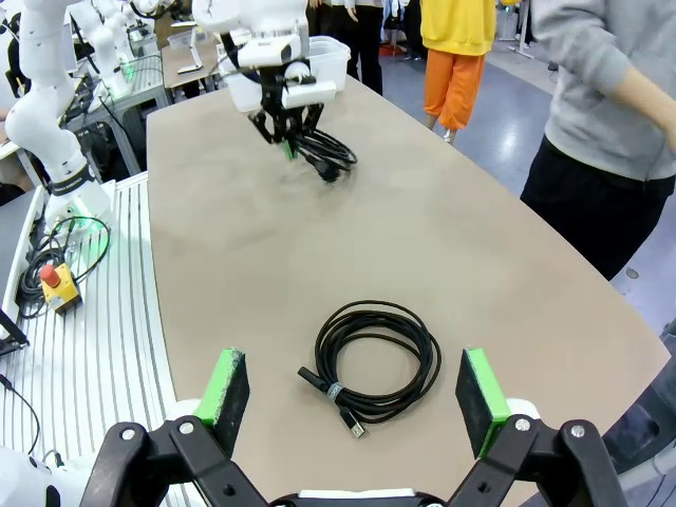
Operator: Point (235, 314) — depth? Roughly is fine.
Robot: 19 inches.
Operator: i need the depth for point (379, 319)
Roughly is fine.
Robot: 18 inches.
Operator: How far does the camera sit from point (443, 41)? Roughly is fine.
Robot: 63 inches.
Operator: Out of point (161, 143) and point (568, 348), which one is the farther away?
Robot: Point (161, 143).
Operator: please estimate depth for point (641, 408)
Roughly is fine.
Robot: 41 inches.
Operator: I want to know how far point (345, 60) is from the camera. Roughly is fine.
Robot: 34 inches.
